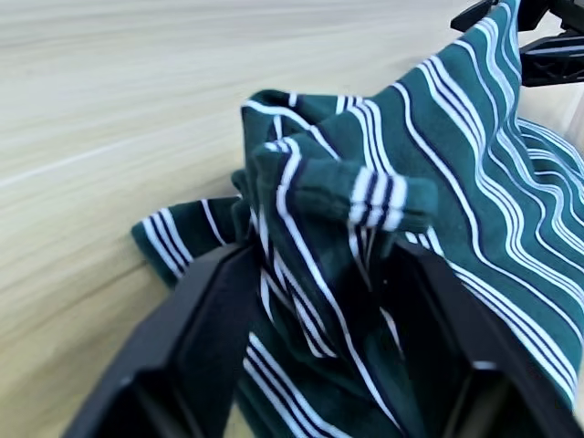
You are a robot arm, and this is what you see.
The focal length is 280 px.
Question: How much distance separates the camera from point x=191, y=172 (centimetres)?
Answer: 14.2cm

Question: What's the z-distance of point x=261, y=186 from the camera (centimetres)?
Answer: 7.9cm

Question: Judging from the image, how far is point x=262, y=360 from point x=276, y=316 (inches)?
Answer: 0.6in

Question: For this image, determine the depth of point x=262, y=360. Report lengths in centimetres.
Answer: 9.4cm

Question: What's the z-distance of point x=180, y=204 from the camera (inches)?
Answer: 4.4in

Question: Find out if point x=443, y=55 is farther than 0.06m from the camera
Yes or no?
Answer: yes

